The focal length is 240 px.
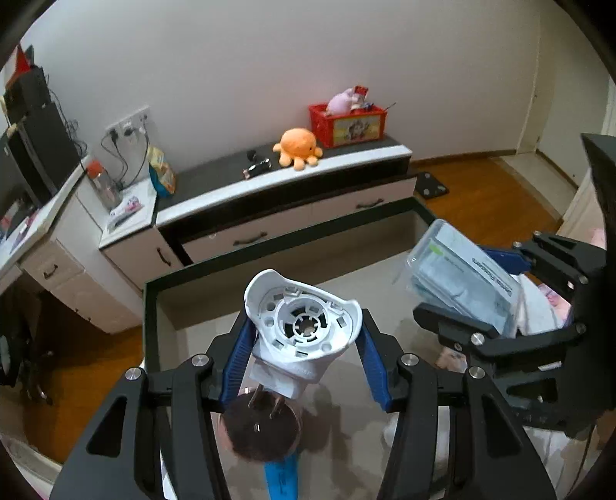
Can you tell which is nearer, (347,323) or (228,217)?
(347,323)

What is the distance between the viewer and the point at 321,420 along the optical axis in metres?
0.15

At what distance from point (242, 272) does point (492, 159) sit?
2748 mm

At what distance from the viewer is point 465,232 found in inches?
45.60

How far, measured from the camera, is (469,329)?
92 mm

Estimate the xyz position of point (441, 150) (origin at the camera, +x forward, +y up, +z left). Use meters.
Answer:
(1.522, 0.821, -1.099)

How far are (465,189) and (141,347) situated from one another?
7.426 ft

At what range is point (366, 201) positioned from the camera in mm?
1079

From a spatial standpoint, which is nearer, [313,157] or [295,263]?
[295,263]

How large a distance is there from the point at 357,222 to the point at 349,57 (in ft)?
3.79

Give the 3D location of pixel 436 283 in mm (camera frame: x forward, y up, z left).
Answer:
(119, -17, -76)

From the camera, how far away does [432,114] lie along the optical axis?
1.25 metres

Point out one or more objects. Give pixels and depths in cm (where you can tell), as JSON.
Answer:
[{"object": "white plastic cap-like fitting", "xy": [304, 319], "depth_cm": 10.8}, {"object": "snack bag", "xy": [162, 173], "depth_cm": 84.2}, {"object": "orange plush octopus", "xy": [298, 148], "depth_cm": 87.0}, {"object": "red crate", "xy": [349, 123], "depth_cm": 93.4}, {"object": "red-capped jar", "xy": [102, 183]}, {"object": "dark-framed glass bench", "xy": [177, 273]}]

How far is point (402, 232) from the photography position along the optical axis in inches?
9.29

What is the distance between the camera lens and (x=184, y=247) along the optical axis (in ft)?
3.02

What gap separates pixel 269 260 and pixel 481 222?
61.27 inches

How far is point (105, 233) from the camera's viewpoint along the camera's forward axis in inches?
29.71

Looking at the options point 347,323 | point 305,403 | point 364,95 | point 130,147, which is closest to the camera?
point 347,323
